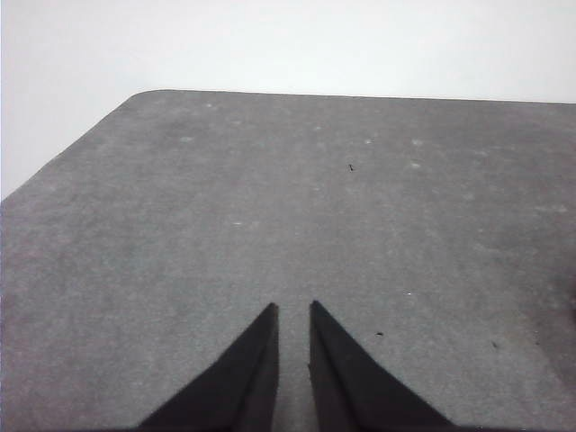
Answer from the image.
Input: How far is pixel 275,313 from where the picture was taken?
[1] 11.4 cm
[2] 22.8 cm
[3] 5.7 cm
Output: 1
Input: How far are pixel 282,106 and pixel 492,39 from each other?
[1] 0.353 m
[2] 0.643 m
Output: 1
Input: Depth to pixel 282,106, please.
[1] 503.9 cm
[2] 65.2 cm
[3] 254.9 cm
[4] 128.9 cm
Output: 2
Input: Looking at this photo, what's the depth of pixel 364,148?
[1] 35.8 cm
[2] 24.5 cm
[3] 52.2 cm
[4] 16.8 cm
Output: 3
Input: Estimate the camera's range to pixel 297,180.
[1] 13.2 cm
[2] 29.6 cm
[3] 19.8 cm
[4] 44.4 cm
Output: 4
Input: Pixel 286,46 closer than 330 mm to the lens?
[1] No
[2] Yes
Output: 1
